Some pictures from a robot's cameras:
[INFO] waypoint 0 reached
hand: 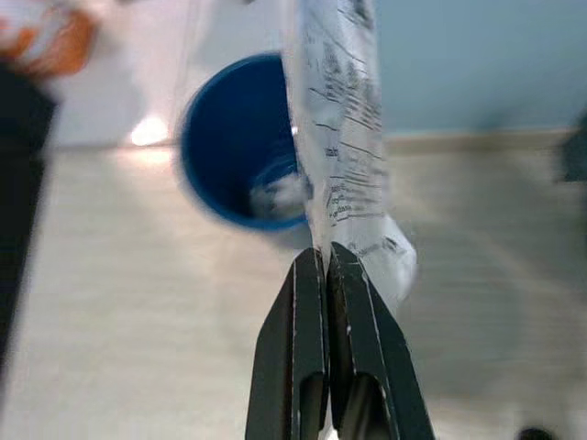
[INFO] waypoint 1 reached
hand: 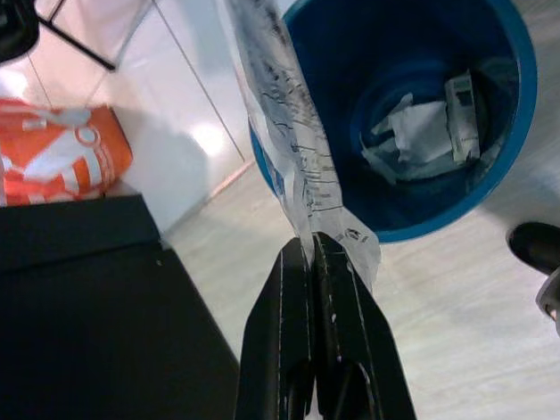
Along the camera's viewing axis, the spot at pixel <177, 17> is 852 mm out.
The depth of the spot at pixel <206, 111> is 844 mm.
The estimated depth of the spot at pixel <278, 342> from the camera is 65 mm.
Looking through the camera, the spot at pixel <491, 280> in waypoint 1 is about 574 mm away.
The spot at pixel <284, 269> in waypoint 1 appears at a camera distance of 82 mm.
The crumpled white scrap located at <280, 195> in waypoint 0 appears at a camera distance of 778 mm.
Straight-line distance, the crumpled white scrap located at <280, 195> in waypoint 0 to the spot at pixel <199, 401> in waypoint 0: 443 mm.
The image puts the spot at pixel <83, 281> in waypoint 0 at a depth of 857 mm.
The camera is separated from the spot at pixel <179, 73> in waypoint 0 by 960 mm.
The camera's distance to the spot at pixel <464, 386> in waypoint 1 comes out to 616 mm.
